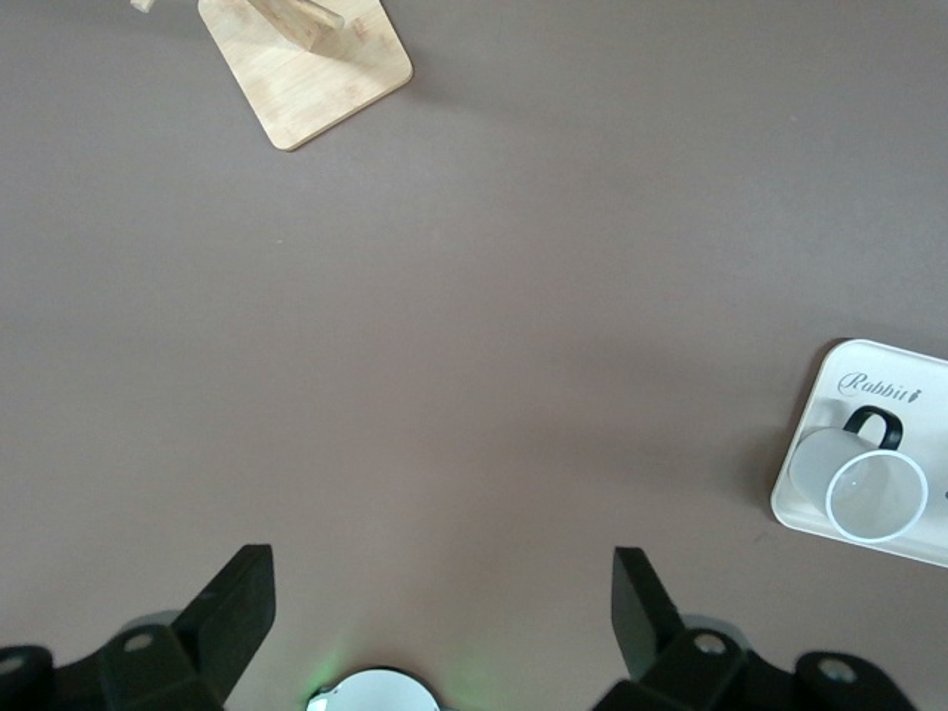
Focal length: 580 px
Looking at the gripper camera image, is the cup wider than 4 centimetres?
Answer: yes
which direction does the cup have to move sideways to be centered in the pic?
Answer: left
In which direction, left or right, would the black loop handle need to slide to be horizontally centred in this wrist-camera image?
Answer: left
